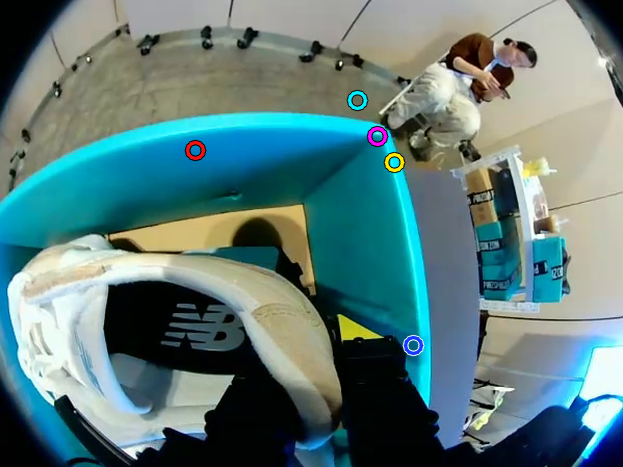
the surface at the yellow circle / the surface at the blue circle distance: 3.5 inches
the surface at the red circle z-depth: 3.1 inches
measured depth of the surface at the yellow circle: 3.7 inches
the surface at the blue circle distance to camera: 3.5 inches
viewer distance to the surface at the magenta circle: 3.7 inches
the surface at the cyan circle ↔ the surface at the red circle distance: 60.2 inches
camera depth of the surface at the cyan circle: 50.4 inches
